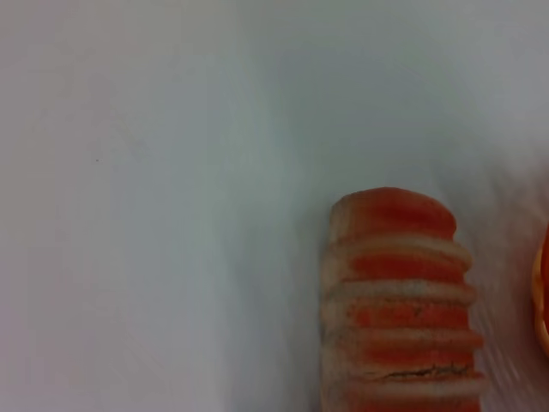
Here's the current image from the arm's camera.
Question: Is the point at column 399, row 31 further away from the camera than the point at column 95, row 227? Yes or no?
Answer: yes

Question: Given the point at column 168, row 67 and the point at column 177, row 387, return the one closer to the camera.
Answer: the point at column 177, row 387

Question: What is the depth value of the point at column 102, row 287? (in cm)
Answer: 20.1cm

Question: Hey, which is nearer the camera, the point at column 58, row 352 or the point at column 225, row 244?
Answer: the point at column 58, row 352

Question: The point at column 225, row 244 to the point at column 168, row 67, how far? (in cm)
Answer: 8.5cm

